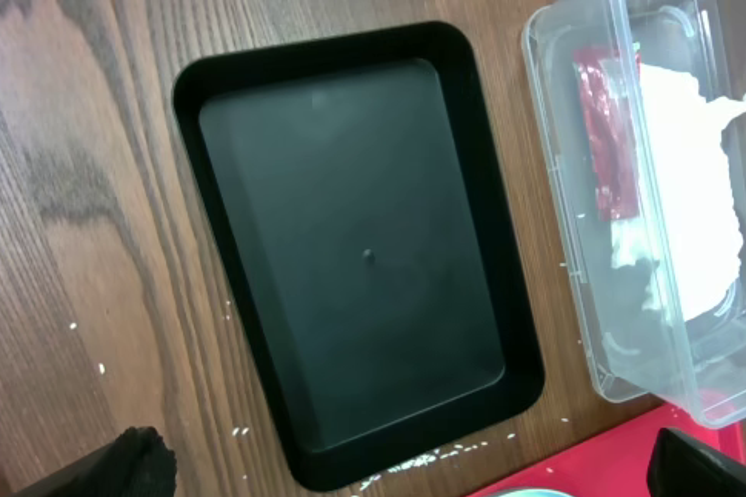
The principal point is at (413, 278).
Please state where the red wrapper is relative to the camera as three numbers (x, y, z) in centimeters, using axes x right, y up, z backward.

(15.0, 13.8, -38.6)

